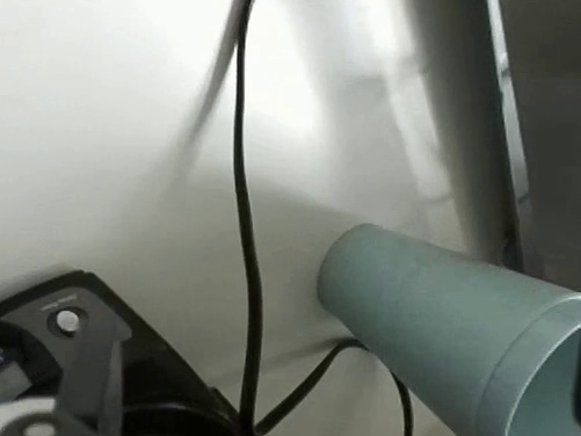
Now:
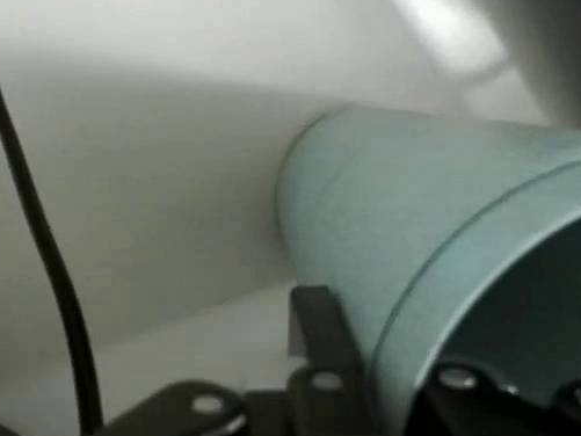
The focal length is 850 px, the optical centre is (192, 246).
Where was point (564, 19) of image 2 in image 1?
[482, 177]
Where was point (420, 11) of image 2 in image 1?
[417, 161]
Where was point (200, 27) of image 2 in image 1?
[318, 152]
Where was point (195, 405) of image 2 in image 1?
on the gripper
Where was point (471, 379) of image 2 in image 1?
on the gripper
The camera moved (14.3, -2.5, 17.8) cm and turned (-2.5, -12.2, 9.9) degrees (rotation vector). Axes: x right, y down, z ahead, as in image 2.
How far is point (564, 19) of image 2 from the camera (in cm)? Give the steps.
In image 1: (482, 177)
Lens distortion: small
Corrected for the turn = (482, 177) rotated by (2.5, 12.2, -9.9) degrees = (683, 59)
Shift in x = 683 - 564 = 119 px
Pixels from centre = 683 - 192 = 491 px
Depth = (focal length × move right - pixels from centre × move ahead) / shift = (850 × 14.3 - 491 × 17.8) / 119 = (12155 - 8739.8) / 119 = 3415.2 / 119 = 28.7 cm
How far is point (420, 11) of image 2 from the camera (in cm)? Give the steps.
In image 1: (417, 161)
Lens distortion: small
Corrected for the turn = (417, 161) rotated by (2.5, 12.2, -9.9) degrees = (603, 57)
Shift in x = 603 - 420 = 183 px
Pixels from centre = 603 - 192 = 411 px
Depth = (focal length × move right - pixels from centre × move ahead) / shift = (850 × 14.3 - 411 × 17.8) / 183 = (12155 - 7315.8) / 183 = 4839.2 / 183 = 26.4 cm
